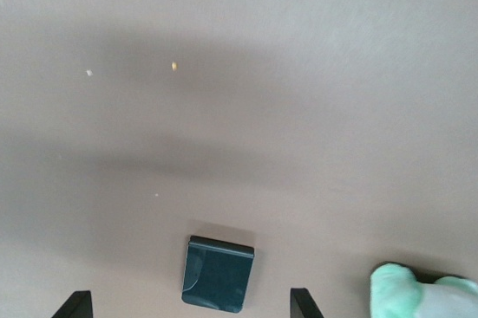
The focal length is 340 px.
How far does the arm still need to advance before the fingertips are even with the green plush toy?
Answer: 10.1 cm
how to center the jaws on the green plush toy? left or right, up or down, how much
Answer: 20.0 cm right, then 7.1 cm down
